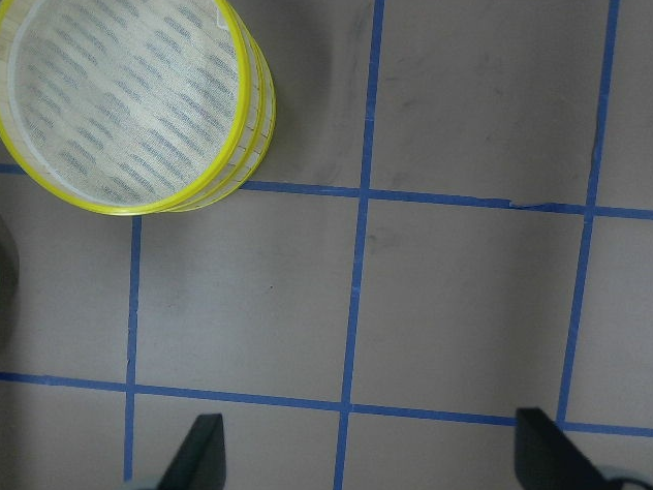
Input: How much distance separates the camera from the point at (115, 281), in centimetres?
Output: 53.5 cm
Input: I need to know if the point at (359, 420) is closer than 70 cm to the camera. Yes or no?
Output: Yes
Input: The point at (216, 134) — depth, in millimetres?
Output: 420 mm
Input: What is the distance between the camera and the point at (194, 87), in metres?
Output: 0.417 m
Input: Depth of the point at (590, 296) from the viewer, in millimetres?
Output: 508 mm
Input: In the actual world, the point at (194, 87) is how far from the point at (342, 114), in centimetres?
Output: 15.5 cm
